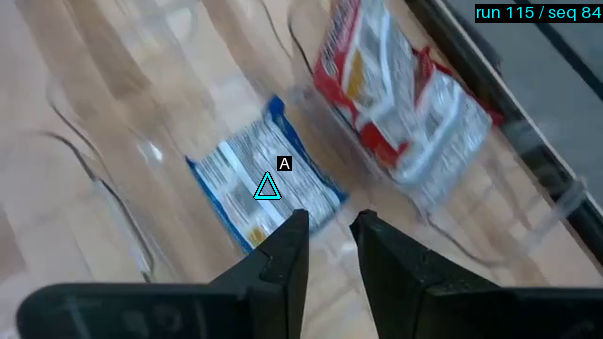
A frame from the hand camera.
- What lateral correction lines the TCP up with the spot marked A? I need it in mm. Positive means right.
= -46
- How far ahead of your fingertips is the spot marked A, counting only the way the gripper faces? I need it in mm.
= 151
